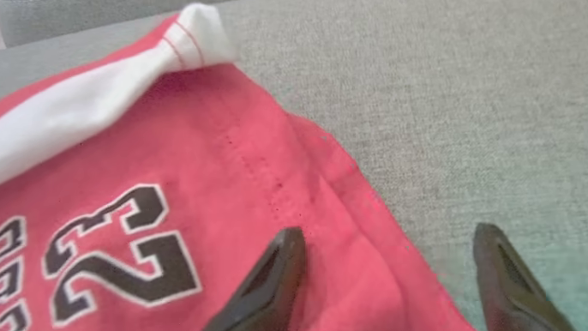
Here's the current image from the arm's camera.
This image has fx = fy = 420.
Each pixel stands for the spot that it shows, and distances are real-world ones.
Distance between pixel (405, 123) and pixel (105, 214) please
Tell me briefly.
I get 9.1 cm.
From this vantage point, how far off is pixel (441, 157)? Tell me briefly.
Estimated at 12.7 cm.
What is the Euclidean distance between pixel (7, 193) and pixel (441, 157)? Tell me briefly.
Roughly 12.0 cm in a straight line.
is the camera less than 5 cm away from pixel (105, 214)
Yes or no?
No
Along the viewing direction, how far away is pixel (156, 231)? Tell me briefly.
I'd estimate 11.0 cm.
